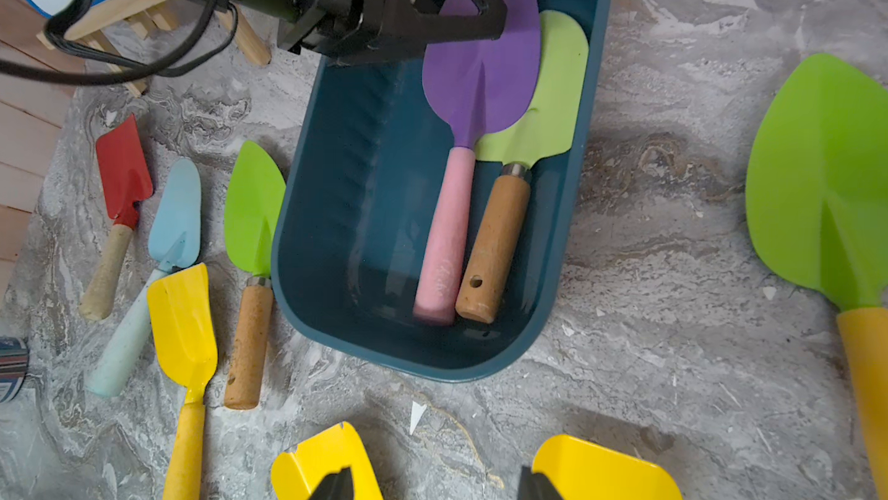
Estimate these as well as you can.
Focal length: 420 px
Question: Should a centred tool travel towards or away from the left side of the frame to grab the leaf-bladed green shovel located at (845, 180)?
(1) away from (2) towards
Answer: 1

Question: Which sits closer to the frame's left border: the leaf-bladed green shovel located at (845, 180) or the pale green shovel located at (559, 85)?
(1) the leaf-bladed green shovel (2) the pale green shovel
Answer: 2

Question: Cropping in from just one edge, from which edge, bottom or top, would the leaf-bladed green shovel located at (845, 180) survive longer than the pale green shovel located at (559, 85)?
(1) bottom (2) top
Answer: 2

